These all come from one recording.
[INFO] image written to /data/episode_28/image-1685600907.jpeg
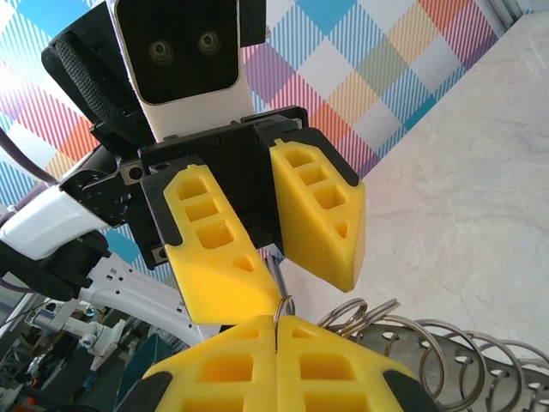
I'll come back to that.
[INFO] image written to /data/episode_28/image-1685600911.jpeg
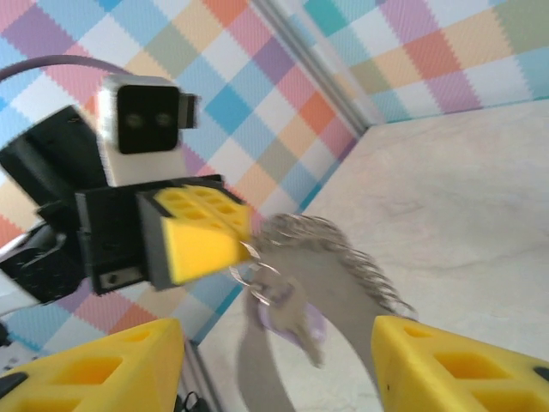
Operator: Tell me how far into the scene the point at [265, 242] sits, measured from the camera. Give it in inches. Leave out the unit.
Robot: 6.6
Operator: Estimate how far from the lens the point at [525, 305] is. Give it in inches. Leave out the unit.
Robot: 14.0
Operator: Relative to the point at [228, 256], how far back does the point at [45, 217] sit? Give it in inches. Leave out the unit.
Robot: 4.2
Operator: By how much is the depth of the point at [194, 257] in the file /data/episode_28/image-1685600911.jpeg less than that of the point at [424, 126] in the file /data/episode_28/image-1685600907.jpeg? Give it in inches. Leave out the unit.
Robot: 19.9
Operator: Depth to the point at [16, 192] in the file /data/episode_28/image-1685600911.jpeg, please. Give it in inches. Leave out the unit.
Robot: 25.8
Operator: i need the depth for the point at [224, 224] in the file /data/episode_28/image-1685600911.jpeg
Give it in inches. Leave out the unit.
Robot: 6.6
